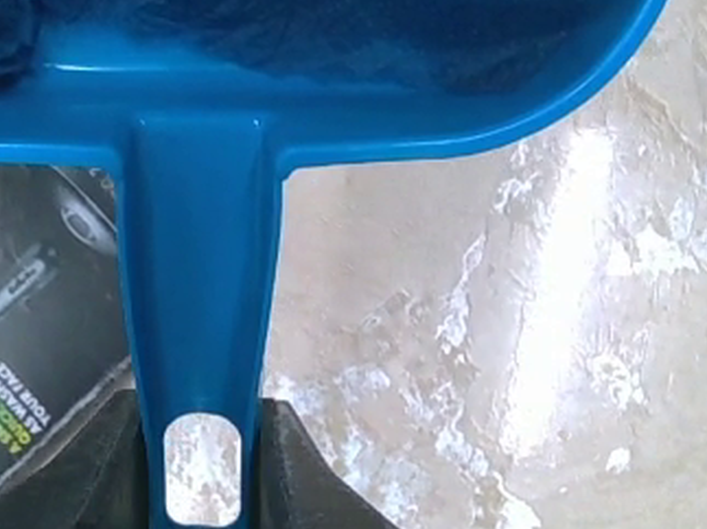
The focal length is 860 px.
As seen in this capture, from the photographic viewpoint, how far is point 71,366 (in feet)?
0.948

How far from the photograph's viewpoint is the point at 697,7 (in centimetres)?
36.4

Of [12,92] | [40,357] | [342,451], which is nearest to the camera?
[12,92]

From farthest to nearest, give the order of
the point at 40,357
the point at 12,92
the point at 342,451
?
the point at 342,451 → the point at 40,357 → the point at 12,92

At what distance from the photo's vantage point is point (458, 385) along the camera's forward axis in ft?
1.140

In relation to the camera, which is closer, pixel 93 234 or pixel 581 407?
pixel 93 234

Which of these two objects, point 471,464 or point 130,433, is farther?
point 471,464

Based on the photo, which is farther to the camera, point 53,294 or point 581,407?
point 581,407

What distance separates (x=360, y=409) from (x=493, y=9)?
25.3 cm

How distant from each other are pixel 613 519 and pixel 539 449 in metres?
0.039

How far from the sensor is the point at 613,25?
107 millimetres

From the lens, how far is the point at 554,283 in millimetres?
352

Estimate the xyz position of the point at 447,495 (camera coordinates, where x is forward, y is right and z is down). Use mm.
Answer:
(344, 36, 92)

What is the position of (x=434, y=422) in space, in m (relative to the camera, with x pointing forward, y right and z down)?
(0.346, 0.031, 0.063)

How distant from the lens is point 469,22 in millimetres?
110

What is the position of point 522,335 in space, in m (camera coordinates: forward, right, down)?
(0.350, 0.066, 0.028)

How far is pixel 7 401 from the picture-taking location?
28.7 cm

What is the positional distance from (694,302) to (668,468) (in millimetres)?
66

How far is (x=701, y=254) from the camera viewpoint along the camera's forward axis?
356mm

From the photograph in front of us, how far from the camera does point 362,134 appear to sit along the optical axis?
109 mm

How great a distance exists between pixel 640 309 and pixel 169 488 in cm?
26.5

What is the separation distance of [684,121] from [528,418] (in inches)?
5.32

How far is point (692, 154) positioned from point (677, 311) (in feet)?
0.209
